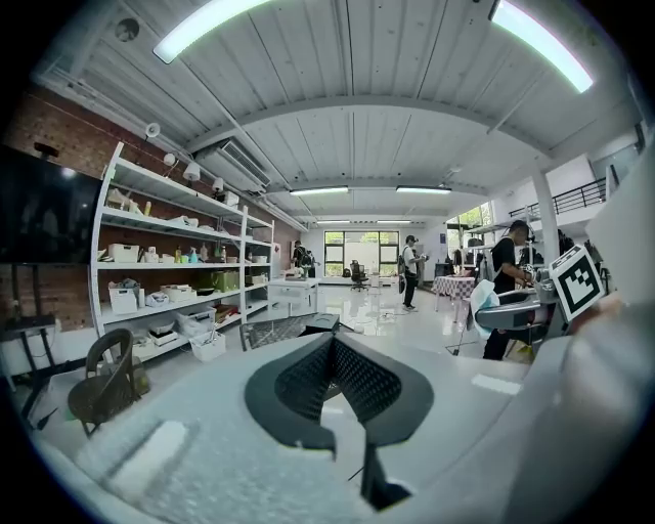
**Question:** distance the box at (319, 323) and the spot at pixel (356, 300)
No need to be exact.
**Answer:** 342 centimetres

**Question:** Is the box at (319, 323) more than 50 centimetres from where the picture was taken? (yes/no)
**Answer:** Yes

**Question:** What's the distance from my viewpoint to the spot at pixel (333, 252)? No need to be exact.
**Answer:** 551 centimetres

**Question:** What is the true 3D distance from the spot at pixel (305, 235) to the spot at pixel (258, 317)? No need to be exact.
**Answer:** 363 centimetres

**Question:** which one closer to camera, the spot at pixel (258, 317) or the spot at pixel (270, 287)?
**Answer:** The spot at pixel (270, 287)

**Question:** From the viewpoint of this shot, is the spot at pixel (305, 235) under 1000 centimetres away? (yes/no)
**Answer:** Yes

**Question:** Based on this photo, what's the distance between the spot at pixel (333, 252) and the spot at pixel (418, 161)? No need to be exact.
**Answer:** 386 centimetres

